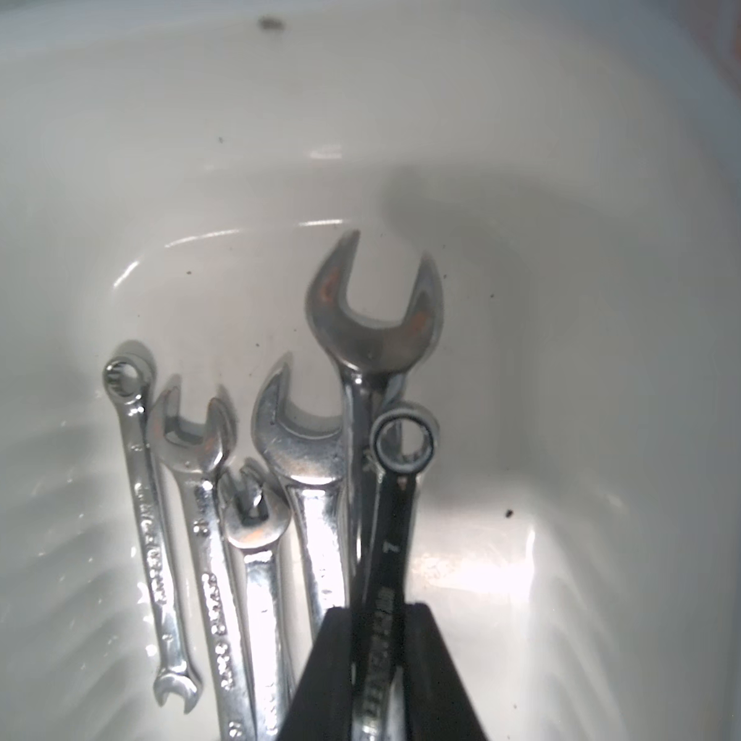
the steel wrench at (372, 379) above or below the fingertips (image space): above
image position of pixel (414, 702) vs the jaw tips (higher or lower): lower
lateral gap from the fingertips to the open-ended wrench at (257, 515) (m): left by 0.036
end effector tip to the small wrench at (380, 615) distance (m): 0.006
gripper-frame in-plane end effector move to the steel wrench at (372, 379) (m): right by 0.001, then up by 0.037
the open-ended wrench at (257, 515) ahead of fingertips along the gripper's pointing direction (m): 0.040
